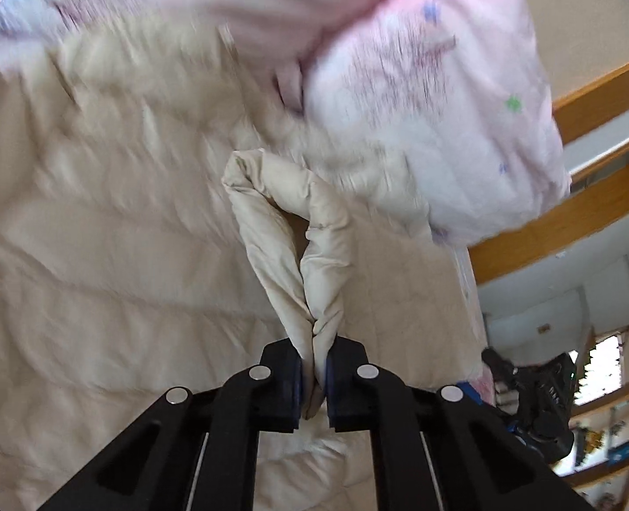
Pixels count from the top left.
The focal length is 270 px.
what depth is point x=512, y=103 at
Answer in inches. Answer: 8.4
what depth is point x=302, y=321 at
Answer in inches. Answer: 3.6
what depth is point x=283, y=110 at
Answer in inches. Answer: 8.8
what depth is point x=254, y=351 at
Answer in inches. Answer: 5.3
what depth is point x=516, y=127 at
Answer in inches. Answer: 9.4
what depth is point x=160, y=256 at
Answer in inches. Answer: 4.7
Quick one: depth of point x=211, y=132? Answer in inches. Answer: 6.6
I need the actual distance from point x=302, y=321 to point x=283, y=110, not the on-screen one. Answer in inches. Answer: 8.0
